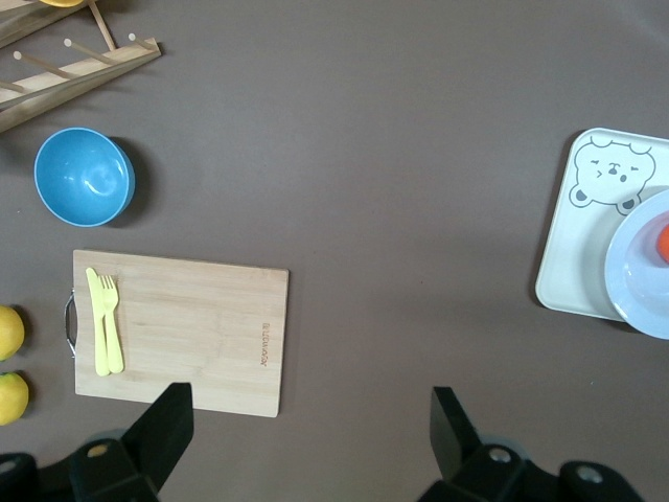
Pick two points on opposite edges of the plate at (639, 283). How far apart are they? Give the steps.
True size ≈ 17.7 cm
Opposite edges: (636, 208), (636, 328)
Apparent size = 328 - 208 = 120 px
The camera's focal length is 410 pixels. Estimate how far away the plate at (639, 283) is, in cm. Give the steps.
Depth = focal length × true size / apparent size = 410 × 17.7 / 120 = 60.5 cm
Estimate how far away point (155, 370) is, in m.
0.637
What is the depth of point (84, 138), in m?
0.556
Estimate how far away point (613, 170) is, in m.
0.576
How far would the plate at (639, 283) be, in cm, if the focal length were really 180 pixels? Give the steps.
Depth = focal length × true size / apparent size = 180 × 17.7 / 120 = 26.6 cm
